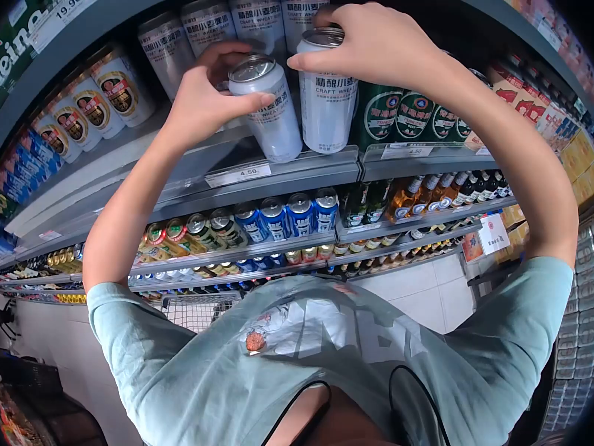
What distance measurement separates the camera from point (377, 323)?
273 mm

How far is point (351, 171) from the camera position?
1.187 ft

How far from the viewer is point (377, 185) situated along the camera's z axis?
1.678 feet

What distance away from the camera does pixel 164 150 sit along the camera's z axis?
0.634 feet

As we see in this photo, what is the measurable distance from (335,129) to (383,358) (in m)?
0.277

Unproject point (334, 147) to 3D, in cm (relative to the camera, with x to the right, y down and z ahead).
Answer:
(5.0, -10.0, 28.8)

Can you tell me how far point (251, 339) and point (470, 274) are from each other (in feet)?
5.763

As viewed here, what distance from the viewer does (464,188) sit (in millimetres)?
584

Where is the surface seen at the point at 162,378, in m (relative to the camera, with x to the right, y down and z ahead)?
(-0.141, 0.165, 0.168)

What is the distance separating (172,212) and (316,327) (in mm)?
294

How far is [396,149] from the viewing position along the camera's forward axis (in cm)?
33.0

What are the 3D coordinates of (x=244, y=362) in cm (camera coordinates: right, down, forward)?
(-5.7, 15.5, 21.5)

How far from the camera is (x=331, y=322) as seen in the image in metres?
0.277

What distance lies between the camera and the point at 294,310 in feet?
1.027

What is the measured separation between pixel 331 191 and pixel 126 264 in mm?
453

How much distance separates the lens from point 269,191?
1.191ft

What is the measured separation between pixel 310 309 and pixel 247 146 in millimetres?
300

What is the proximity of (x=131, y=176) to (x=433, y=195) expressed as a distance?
0.715 meters
